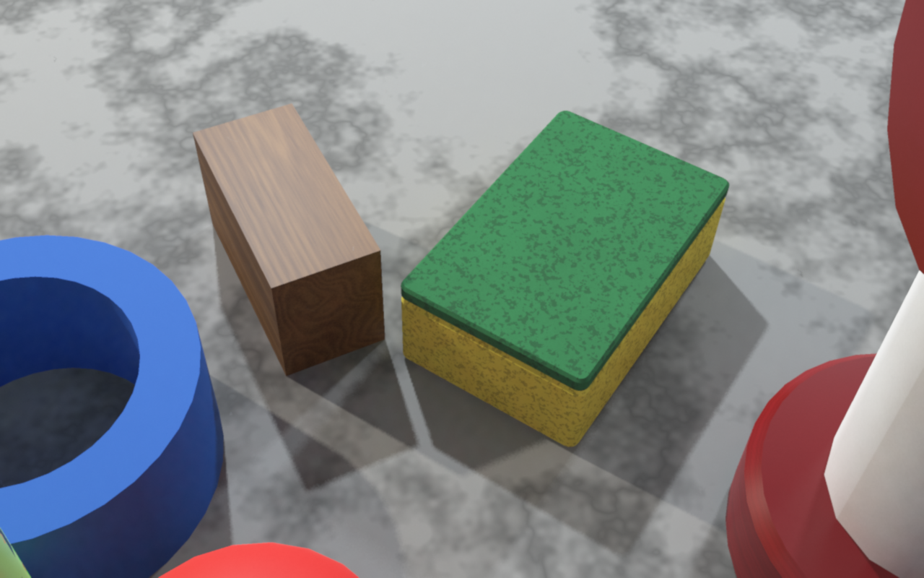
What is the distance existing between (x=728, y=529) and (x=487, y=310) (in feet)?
0.329

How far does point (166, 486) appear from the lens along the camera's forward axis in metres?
0.315

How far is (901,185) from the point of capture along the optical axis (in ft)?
0.774

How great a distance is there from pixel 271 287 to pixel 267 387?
0.047 metres

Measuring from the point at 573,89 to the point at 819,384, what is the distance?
7.66 inches

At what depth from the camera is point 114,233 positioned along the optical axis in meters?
0.423

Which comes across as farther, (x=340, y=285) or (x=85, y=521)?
(x=340, y=285)

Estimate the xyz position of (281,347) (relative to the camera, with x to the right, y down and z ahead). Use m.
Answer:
(-0.060, 0.019, 0.369)

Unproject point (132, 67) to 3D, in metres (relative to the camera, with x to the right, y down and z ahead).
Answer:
(-0.145, -0.097, 0.487)

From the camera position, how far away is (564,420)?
0.354 m

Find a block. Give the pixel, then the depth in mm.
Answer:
(292, 238), 360 mm

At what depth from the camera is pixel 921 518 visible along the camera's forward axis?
0.279 metres

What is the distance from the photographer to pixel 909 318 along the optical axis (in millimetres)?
263

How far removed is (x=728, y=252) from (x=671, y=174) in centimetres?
4.8

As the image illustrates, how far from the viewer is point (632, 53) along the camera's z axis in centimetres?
50.1

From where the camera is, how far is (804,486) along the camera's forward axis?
31.7 centimetres

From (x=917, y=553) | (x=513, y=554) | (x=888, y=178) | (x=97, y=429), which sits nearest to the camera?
(x=917, y=553)

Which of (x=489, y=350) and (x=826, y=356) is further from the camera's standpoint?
(x=826, y=356)
